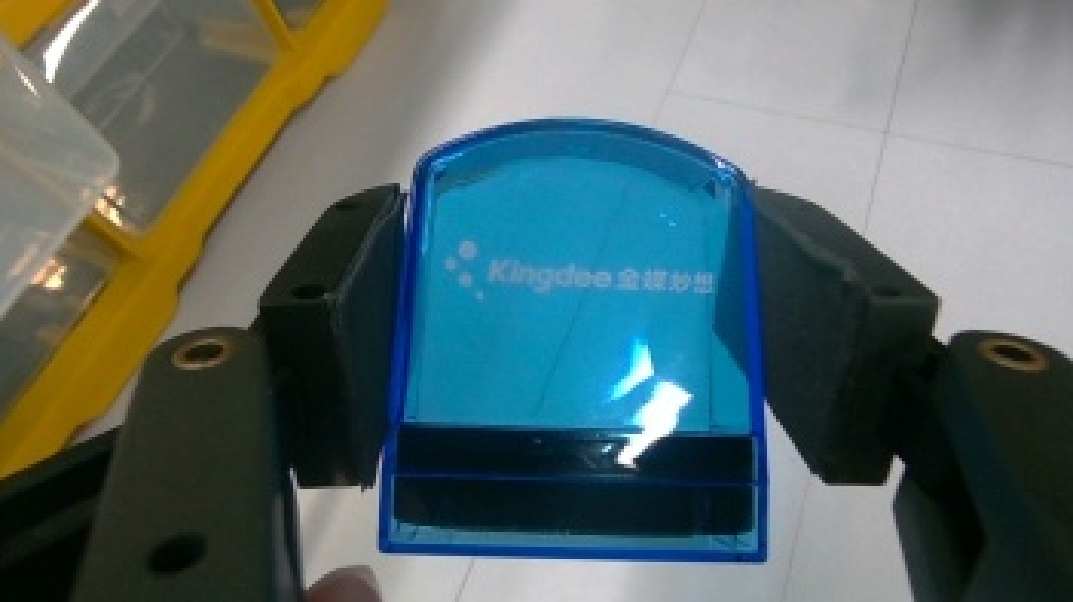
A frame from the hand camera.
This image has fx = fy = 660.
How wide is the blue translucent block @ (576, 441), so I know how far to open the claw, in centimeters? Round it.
Best guess: 5 centimeters.

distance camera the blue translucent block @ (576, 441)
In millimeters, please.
Maybe 92 millimeters.

